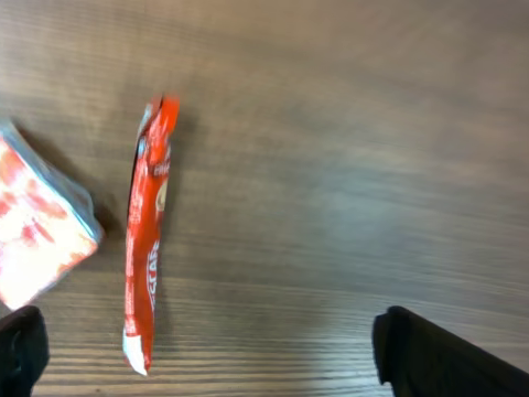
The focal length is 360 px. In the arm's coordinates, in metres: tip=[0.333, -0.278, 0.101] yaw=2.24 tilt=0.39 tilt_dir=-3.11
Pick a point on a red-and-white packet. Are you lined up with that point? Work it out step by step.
Red-and-white packet: at (152, 159)
Going straight down, the gripper lands at: (166, 230)
Gap right in the image: about -0.008 m
Gap up in the image: about 0.041 m
Image right, in the arm's axes = (cos(yaw), sin(yaw)) = (cos(2.24), sin(2.24)) = (-0.620, 0.784)
Image up, in the arm's axes = (-sin(yaw), cos(yaw)) = (-0.784, -0.620)
Move = gap right * image right + gap up * image up = -0.008 * (-0.620, 0.784) + 0.041 * (-0.784, -0.620) = (-0.027, -0.032) m
New position = tip + move = (0.333, -0.278) + (-0.027, -0.032) = (0.306, -0.310) m
Length of the move = sqrt((-0.027)^2 + (-0.032)^2) = 0.042 m
Lined up (within 0.02 m)? 0.042 >= 0.02, so no
